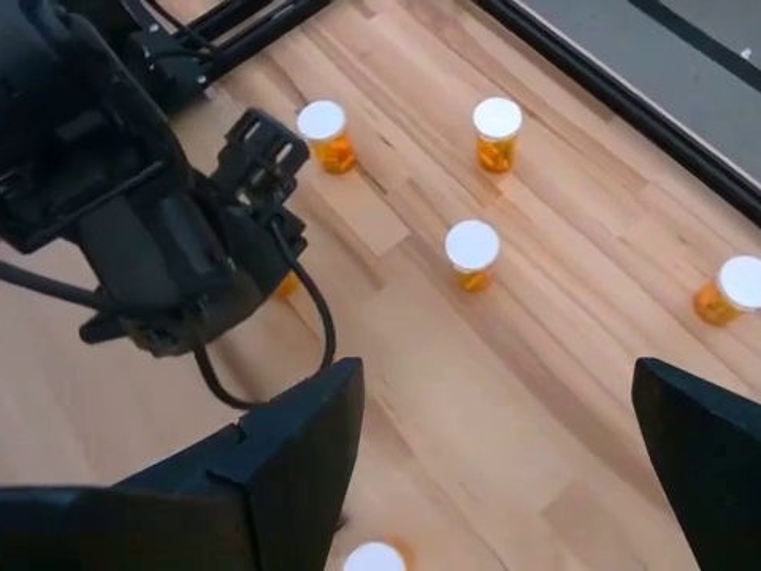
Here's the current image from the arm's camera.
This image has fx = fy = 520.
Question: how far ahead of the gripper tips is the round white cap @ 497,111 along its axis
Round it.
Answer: Roughly 41 cm ahead of the tips.

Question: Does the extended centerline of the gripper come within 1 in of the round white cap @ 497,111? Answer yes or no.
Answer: no

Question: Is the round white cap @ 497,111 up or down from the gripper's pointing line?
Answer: Shift up.

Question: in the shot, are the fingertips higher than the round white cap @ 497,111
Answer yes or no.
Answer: No.

